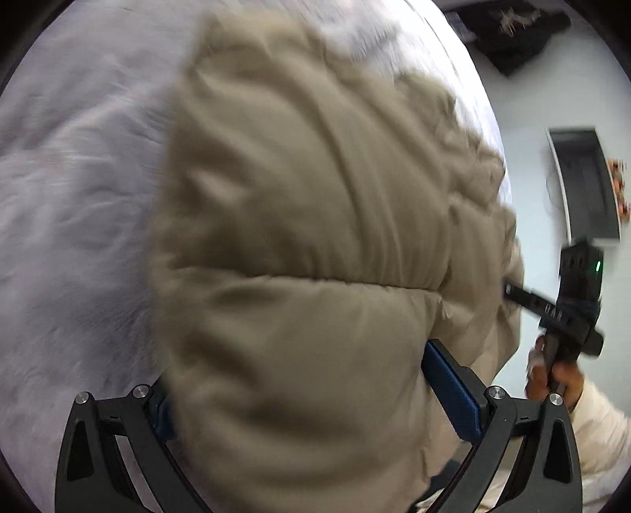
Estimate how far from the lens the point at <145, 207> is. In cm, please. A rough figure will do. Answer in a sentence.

From the lens, the point at <145, 207> is about 7 cm away.

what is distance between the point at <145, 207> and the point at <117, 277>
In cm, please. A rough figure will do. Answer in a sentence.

The vector from the point at <145, 207> to the point at <117, 277> has a length of 3 cm.

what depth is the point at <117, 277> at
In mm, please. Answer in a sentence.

Seen from the camera, the point at <117, 277> lies at a depth of 67 mm.

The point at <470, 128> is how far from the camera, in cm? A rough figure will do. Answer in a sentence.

The point at <470, 128> is at a depth of 37 cm.

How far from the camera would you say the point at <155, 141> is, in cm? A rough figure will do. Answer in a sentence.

The point at <155, 141> sits 7 cm from the camera.

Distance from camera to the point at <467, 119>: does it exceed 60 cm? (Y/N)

N

